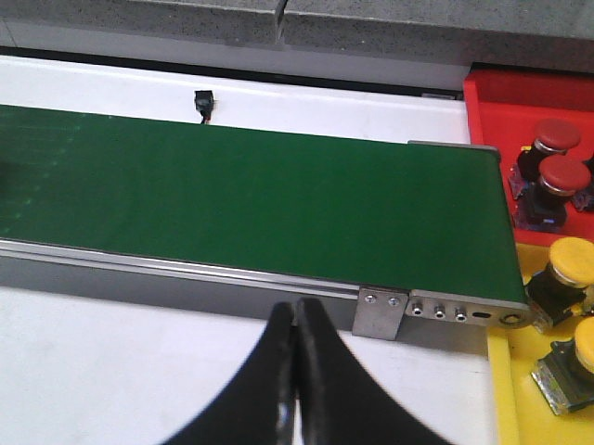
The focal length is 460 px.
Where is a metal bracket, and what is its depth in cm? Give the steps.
Pixel: (380, 310)
Endpoints: (356, 309), (402, 316)
Size in the image = sqrt((402 - 356)^2 + (316 - 309)^2) = 47 px
True size: about 3.2 cm
Distance = focal length * true size / size in the image = 460 * 3.2 / 47 = 31.3 cm
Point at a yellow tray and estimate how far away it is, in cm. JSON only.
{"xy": [526, 422], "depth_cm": 31.6}
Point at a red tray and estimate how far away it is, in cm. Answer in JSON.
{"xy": [506, 101], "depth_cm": 53.9}
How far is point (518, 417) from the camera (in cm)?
31.9
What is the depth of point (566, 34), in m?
0.47
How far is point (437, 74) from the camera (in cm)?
53.9
